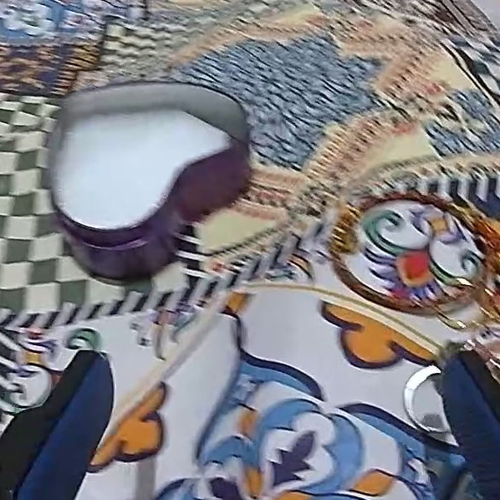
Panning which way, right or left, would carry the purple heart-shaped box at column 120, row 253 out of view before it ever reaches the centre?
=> right
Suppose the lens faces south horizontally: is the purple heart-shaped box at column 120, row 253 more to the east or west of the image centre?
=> east
